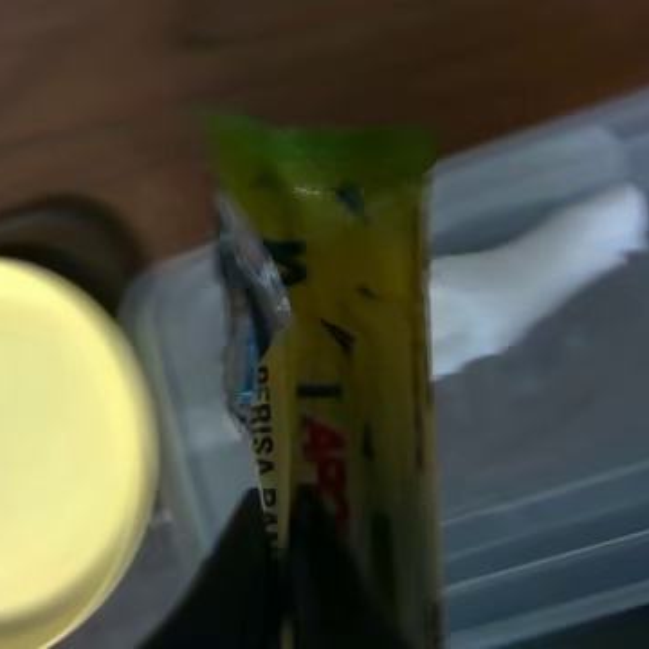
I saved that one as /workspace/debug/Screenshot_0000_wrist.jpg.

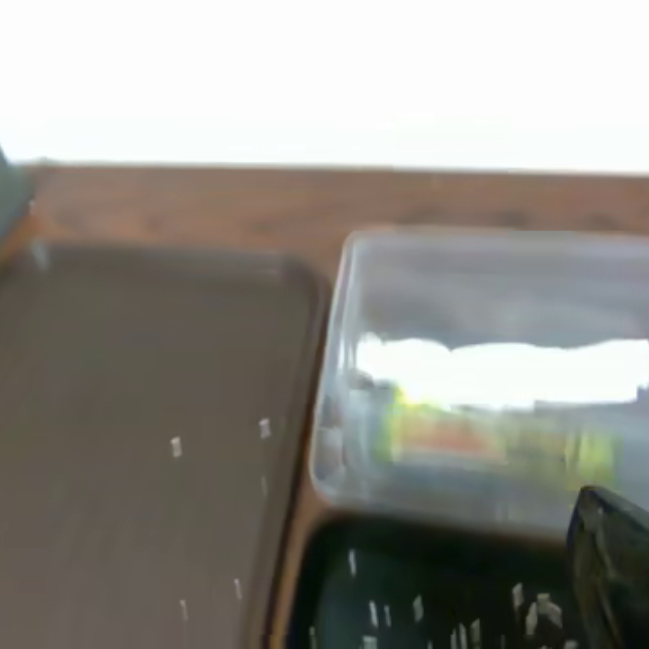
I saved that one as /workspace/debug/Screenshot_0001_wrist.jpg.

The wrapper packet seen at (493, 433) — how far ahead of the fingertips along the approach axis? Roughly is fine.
22cm from the fingertips.
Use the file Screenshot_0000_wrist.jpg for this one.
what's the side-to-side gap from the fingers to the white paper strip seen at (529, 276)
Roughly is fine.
It's 11cm to the right.
